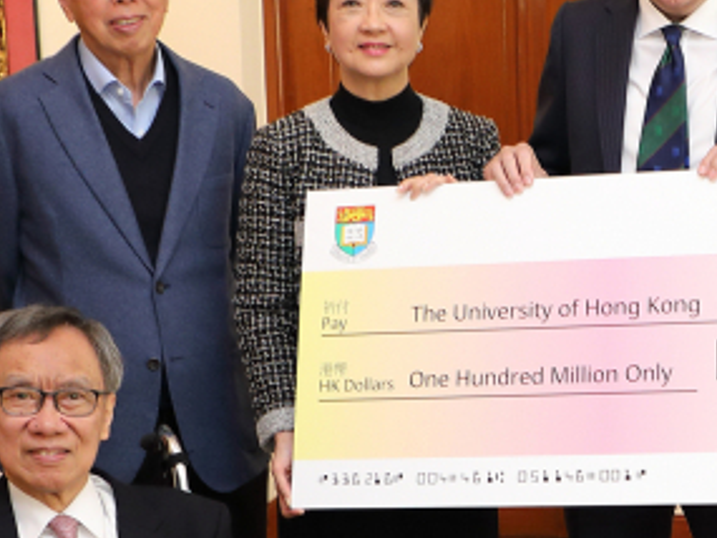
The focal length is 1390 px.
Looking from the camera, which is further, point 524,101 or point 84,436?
point 524,101

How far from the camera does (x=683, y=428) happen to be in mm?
2103

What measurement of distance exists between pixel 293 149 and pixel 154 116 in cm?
32

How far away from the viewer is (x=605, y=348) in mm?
2144

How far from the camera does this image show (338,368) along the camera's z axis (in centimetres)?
221

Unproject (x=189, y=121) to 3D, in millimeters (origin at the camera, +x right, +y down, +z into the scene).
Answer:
(-297, -259, 2484)

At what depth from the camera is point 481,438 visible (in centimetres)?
216

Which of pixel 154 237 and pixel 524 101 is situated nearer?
pixel 154 237

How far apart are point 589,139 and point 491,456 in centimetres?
60

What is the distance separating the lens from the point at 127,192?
95.1 inches

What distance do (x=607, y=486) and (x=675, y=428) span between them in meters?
0.14

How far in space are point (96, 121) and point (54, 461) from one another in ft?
2.41

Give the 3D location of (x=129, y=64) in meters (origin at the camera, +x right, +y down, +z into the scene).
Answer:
(-0.40, -0.36, 2.48)

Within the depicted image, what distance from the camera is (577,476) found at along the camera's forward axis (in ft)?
6.94

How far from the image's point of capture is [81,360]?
1950mm

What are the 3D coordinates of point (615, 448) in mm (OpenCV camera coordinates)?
(393, 276, 2116)

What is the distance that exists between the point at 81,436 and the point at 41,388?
0.09 m

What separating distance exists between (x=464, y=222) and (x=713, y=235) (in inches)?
15.3

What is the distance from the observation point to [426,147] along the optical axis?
236 centimetres

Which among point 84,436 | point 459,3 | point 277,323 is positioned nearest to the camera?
point 84,436

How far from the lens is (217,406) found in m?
2.44

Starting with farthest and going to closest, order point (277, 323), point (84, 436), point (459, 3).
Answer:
1. point (459, 3)
2. point (277, 323)
3. point (84, 436)
